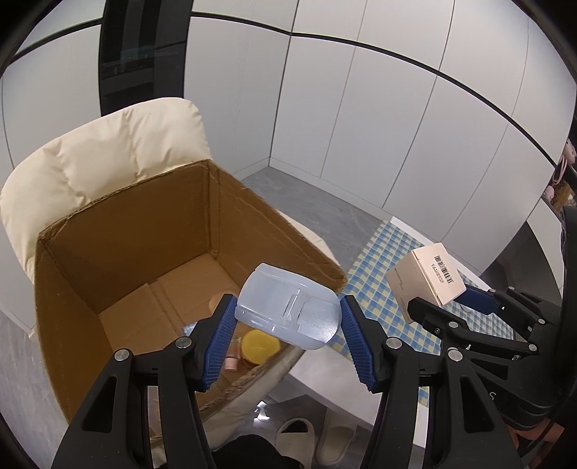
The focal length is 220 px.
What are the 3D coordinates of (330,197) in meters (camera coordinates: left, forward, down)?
(-0.297, 1.477, -0.315)

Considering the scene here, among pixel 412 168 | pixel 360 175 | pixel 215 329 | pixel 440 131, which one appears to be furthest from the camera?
pixel 360 175

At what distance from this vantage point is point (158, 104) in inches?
13.96

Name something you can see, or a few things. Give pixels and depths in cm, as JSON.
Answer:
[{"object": "cream chair", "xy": [108, 152], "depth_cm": 30.7}]

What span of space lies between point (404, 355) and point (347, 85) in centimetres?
136.0

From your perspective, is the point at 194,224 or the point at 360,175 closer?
the point at 194,224

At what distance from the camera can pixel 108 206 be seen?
0.223 metres

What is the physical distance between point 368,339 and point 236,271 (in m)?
0.359

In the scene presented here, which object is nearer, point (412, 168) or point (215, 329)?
point (215, 329)

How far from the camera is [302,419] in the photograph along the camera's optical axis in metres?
0.566

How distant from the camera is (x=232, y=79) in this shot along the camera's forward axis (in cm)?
86.4

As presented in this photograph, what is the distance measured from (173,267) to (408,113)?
1.266m

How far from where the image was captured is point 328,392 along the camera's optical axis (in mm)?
272

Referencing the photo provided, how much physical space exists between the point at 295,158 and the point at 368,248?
1.172m

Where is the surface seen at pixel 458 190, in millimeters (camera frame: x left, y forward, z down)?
(-996, 968, -306)

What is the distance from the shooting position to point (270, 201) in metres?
1.337

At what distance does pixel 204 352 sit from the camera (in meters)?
0.069

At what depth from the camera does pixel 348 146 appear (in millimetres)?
1228
